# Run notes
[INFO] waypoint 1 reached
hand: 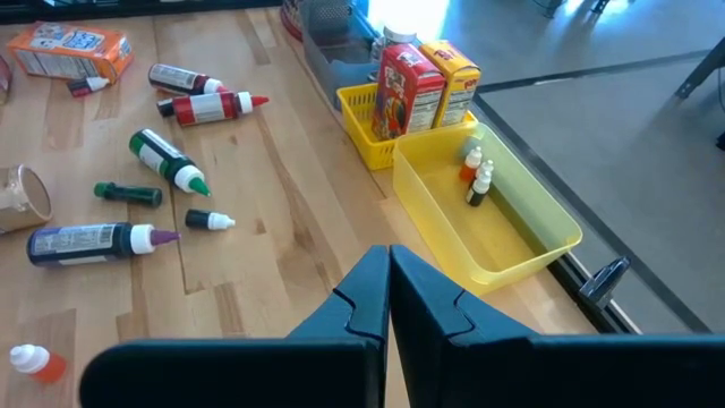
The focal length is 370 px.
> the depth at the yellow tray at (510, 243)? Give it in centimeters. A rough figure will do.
41 cm.
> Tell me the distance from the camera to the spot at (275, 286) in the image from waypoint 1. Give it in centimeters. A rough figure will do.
35 cm.
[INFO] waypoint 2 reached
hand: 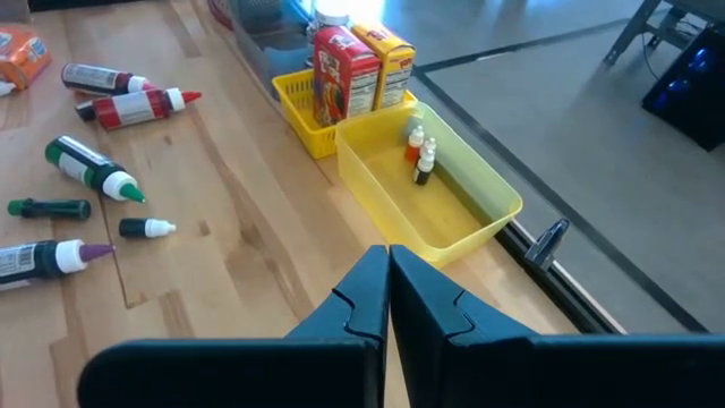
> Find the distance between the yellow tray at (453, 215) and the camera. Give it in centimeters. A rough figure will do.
42 cm.
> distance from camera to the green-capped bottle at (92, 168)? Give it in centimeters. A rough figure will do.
36 cm.
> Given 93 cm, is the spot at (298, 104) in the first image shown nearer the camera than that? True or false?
True.
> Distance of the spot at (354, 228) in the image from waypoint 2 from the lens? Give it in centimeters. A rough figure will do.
40 cm.
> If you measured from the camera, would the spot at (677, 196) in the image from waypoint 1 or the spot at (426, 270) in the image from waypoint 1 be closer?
The spot at (426, 270) in the image from waypoint 1.
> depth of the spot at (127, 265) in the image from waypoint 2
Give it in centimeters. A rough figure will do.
34 cm.
